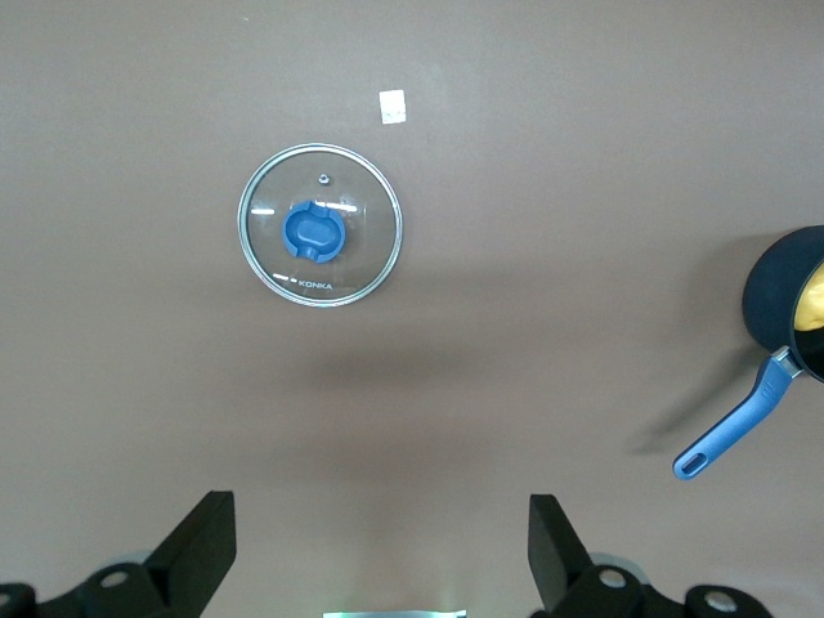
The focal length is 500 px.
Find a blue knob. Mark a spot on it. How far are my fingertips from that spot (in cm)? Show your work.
Where the fingertips would meet: pixel (384, 503), depth ≈ 16.4 cm
Blue knob: pixel (313, 228), depth ≈ 49.5 cm
Ahead = object depth - fingertip depth = 49.5 - 16.4 = 33.1 cm
Right of the fingertips ≈ -9.1 cm
Down from the fingertips ≈ -14.8 cm
Straight-line distance = √(ahead² + right² + down²) = √(33.1² + (-9.1)² + (-14.8)²) = 37.4 cm
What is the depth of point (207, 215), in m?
0.520
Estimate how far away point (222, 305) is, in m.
0.549
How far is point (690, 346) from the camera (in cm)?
58.8
